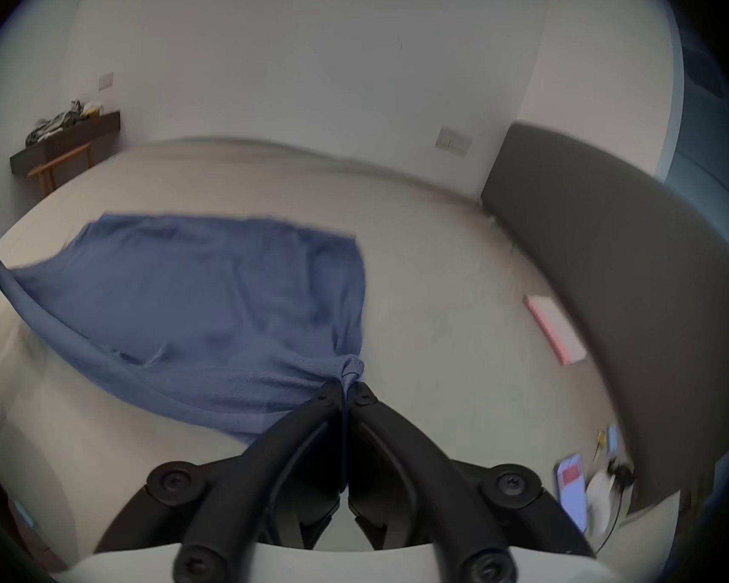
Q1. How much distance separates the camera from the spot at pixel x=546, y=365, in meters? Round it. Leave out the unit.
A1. 0.41

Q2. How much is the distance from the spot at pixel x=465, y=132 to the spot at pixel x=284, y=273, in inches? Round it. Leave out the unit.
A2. 46

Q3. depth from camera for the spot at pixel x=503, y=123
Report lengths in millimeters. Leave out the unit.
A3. 916

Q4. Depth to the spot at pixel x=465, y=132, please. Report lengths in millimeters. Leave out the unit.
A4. 973

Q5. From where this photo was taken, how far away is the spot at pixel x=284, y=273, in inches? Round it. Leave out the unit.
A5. 15

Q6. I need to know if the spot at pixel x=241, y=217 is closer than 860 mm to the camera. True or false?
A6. True.

